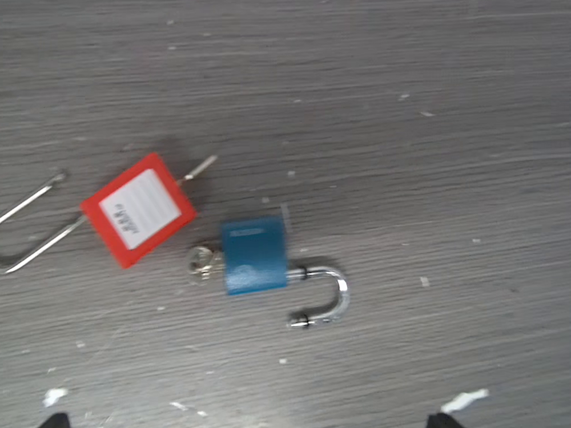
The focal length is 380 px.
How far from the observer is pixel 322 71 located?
0.781ft

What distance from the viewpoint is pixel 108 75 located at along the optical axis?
0.685 feet

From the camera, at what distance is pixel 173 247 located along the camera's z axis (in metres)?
0.211

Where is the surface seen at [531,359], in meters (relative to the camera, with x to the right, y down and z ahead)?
(0.155, 0.086, 0.258)

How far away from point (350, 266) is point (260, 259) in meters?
0.060

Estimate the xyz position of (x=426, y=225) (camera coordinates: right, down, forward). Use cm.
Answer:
(8.6, 0.7, 24.7)

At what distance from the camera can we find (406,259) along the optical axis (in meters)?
0.243

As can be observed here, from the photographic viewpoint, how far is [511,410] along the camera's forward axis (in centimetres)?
25.2

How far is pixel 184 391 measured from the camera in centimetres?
20.8

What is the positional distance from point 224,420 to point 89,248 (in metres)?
0.116

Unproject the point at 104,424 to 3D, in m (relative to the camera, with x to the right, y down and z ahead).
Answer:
(-0.097, 0.105, 0.197)

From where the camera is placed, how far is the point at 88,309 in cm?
19.9

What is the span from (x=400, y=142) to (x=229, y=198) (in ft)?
0.369

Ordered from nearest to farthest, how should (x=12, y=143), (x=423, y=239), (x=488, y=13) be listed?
(x=12, y=143), (x=423, y=239), (x=488, y=13)

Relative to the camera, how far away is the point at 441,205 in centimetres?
25.0

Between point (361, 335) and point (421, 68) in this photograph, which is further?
point (421, 68)

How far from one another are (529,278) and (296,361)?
0.524ft

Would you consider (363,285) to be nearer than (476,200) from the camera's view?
Yes

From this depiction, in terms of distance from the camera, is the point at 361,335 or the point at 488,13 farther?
the point at 488,13

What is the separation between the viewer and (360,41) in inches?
9.65

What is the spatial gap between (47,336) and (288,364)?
0.132 meters

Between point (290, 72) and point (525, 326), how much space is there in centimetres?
21.1

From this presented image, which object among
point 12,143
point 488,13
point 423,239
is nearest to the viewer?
point 12,143
